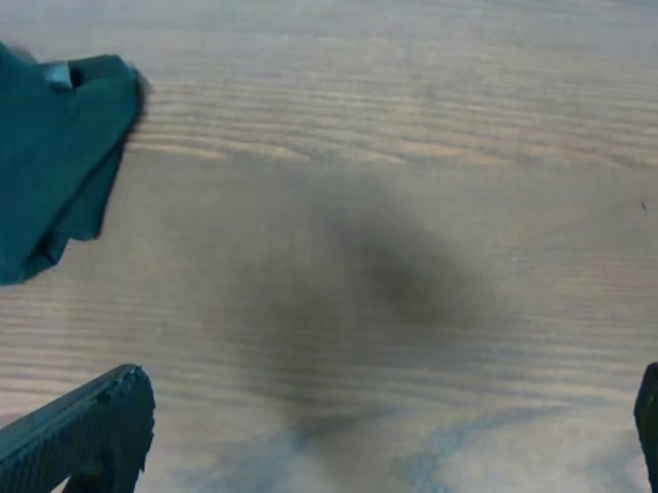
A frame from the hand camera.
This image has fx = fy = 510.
Input: How far from the tips of my gripper is the garment located at 7,126?
A. 84 centimetres
B. 39 centimetres
C. 179 centimetres
D. 382 centimetres
Output: B
